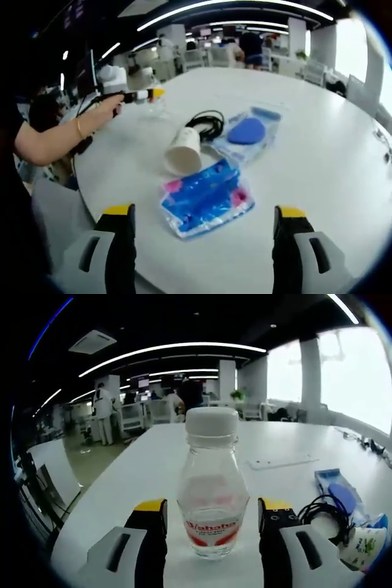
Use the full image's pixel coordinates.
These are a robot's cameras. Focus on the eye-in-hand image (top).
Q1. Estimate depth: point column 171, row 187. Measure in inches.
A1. 8.7 inches

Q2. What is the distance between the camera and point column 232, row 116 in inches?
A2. 14.5 inches

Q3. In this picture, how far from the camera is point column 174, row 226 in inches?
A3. 6.3 inches

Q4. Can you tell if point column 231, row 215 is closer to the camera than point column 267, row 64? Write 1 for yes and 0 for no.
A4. 1

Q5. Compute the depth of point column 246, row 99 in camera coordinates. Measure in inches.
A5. 17.3 inches

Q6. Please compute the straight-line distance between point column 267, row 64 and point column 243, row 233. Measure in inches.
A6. 120.2 inches

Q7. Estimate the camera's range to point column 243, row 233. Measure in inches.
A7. 6.2 inches

